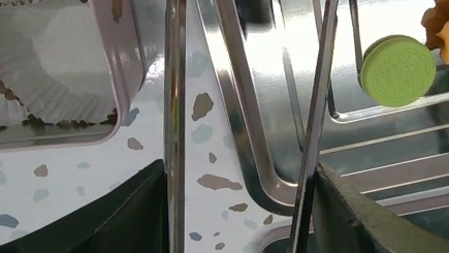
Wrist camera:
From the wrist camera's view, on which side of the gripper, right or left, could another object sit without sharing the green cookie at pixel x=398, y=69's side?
left
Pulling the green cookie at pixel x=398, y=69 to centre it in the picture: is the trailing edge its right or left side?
right
